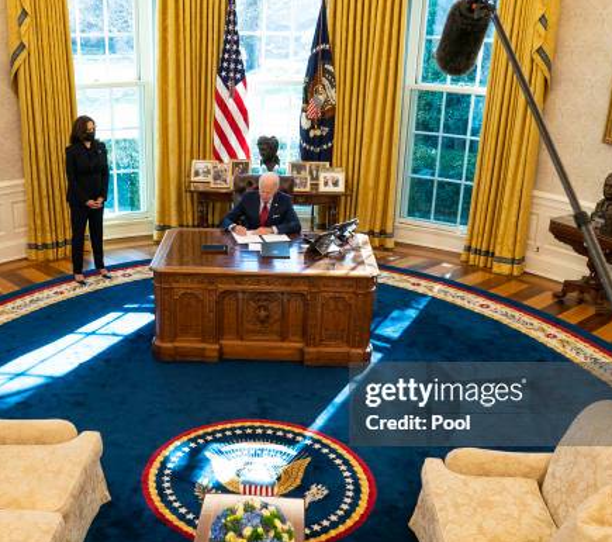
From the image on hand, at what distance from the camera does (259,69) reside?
9051 mm

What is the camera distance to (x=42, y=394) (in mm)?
5555

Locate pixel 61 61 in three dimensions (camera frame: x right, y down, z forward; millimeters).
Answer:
(-2510, -2150, 7938)

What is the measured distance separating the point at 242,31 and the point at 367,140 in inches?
73.9

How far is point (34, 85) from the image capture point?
25.6ft

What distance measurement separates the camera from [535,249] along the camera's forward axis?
27.7 feet

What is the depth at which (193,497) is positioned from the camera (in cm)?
451

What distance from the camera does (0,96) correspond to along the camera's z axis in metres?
7.79

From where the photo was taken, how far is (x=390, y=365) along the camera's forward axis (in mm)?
6307

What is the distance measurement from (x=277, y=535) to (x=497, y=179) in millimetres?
5884

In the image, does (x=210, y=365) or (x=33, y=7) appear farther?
(x=33, y=7)

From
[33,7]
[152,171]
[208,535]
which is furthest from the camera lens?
[152,171]

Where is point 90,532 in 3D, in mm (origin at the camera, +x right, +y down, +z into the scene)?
(-1167, 1419, 4183)

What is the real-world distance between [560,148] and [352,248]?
291 cm

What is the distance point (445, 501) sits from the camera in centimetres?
385

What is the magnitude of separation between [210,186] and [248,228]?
1.97 m

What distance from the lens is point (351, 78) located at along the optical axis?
870 cm

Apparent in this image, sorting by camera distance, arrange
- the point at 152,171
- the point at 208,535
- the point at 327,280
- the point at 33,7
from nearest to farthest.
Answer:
the point at 208,535 < the point at 327,280 < the point at 33,7 < the point at 152,171

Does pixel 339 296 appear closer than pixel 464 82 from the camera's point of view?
Yes

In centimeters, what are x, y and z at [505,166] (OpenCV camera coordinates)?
(209, -109, 830)

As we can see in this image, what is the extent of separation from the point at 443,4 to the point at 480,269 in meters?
2.88

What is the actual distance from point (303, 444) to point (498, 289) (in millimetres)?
3623

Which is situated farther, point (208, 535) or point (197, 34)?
point (197, 34)
